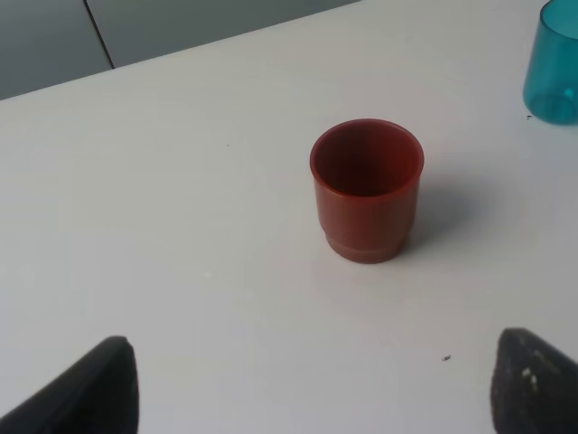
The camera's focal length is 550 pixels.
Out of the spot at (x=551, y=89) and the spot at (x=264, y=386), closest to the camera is the spot at (x=264, y=386).
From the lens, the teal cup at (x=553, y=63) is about 46cm away.
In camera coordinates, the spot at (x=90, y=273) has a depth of 45cm.
